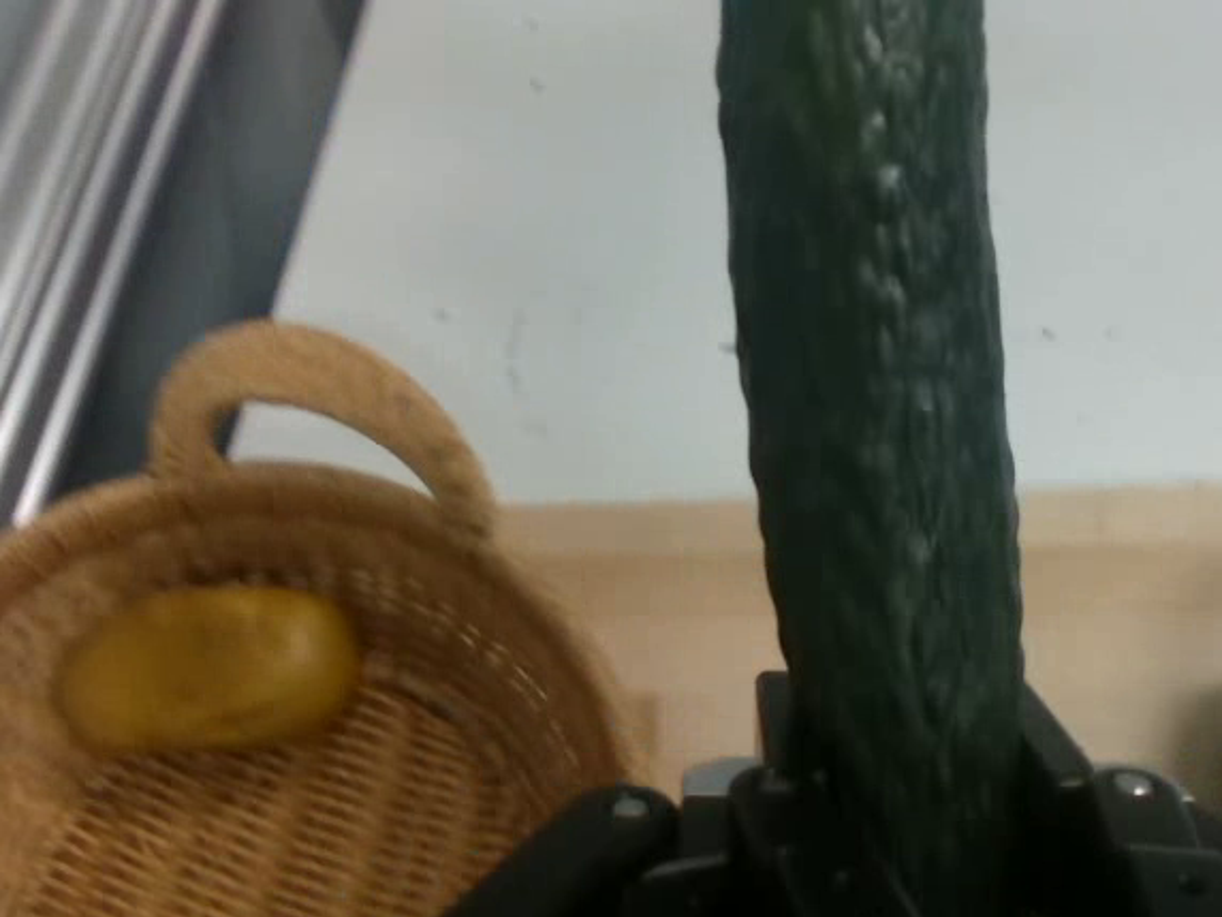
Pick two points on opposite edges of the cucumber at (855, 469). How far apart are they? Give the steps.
Actual size ≈ 2.9 cm
Edge pixels: (752, 476), (1010, 459)
Apparent size = √((1010 - 752)² + (476 - 459)²) = 259 px
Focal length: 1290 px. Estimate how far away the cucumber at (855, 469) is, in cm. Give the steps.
Depth = focal length · actual size / apparent size = 1290 · 2.9 / 259 = 14.4 cm
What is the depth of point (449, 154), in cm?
51.9
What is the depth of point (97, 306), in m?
0.51
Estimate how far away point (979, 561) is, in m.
0.14
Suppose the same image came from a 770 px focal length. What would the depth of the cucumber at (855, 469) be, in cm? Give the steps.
Depth = focal length · actual size / apparent size = 770 · 2.9 / 259 = 8.6 cm
